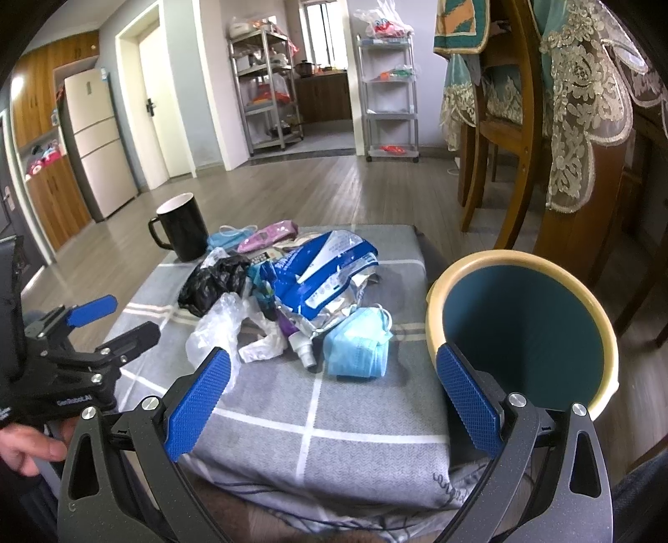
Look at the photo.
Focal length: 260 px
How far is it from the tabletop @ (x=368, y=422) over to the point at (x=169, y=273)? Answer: around 43.6cm
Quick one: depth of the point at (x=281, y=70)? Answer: around 191.4cm
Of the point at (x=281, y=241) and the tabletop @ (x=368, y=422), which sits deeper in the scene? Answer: the point at (x=281, y=241)
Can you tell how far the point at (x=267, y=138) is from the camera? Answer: around 240.2cm
